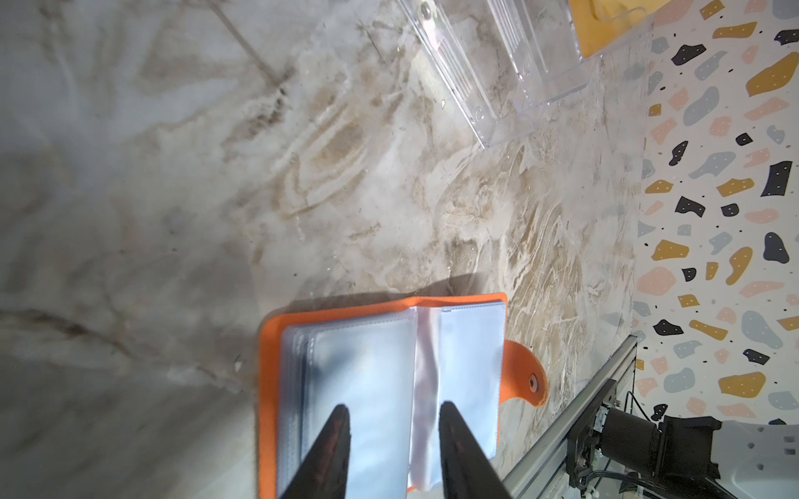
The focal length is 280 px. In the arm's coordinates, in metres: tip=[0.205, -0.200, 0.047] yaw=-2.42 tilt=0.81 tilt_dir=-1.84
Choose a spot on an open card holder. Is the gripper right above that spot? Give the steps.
Open card holder: at (269, 345)
Where the gripper would land: (350, 394)
Error right in the picture ≈ -0.026 m
Error up in the picture ≈ 0.022 m
Picture right, in the arm's axes = (cos(yaw), sin(yaw)) = (cos(-2.42), sin(-2.42)) = (-0.751, -0.661)
Picture up, in the arm's axes = (-sin(yaw), cos(yaw)) = (0.661, -0.751)
Move = error right · picture right + error up · picture up = -0.026 · (-0.751, -0.661) + 0.022 · (0.661, -0.751) = (0.034, 0.001) m
Goal = tip + move = (0.205, -0.200) + (0.034, 0.001) = (0.239, -0.199) m
Length of the move = √(0.034² + 0.001²) = 0.034 m
Lined up (within 0.02 m)? 0.034 ≥ 0.02, so no
